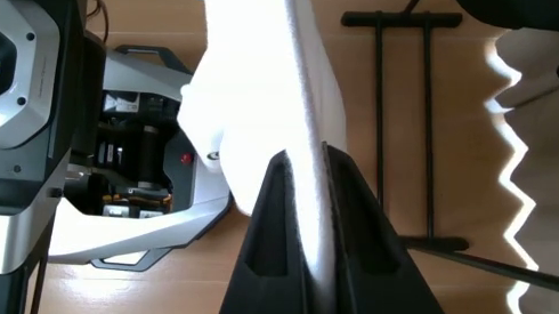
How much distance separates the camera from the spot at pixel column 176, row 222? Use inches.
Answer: about 36 in
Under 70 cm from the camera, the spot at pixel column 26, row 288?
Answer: yes
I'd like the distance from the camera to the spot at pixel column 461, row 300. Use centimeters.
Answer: about 107 cm
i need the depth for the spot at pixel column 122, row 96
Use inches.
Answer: about 40 in
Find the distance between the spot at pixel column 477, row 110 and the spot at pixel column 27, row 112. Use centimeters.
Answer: about 117 cm
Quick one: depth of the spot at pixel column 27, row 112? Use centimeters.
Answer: about 34 cm
